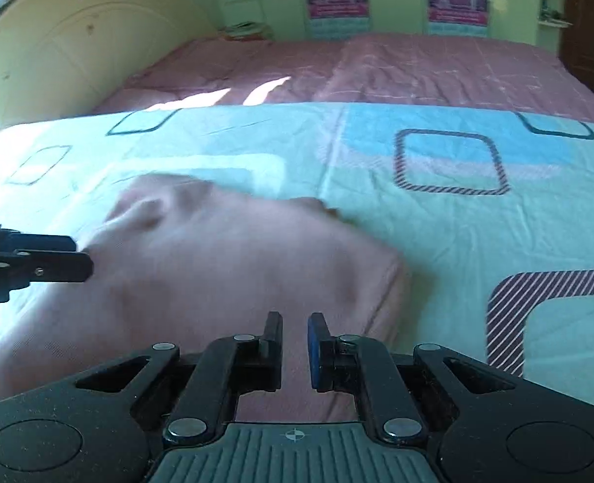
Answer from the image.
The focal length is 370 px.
From the viewpoint of this photo, the point at column 59, row 75 is 99.1 cm away.
The distance from the camera to the point at column 585, row 325 is 18.1 cm.
How much farther the point at column 225, row 87 is than the point at column 82, row 292 from the camera: 107.2 cm.
As far as I can tell, the point at column 581, row 384 is 15.6 cm from the camera.
From the lens, the point at column 297, row 138 is about 37.1 cm away.
The distance of the point at column 581, row 384 from the point at column 59, row 75 is about 146.8 cm.
The depth of the point at column 477, row 75 is 99.9 cm.
From the point at column 225, row 87 to the point at column 477, row 75 it is 90.1 cm.
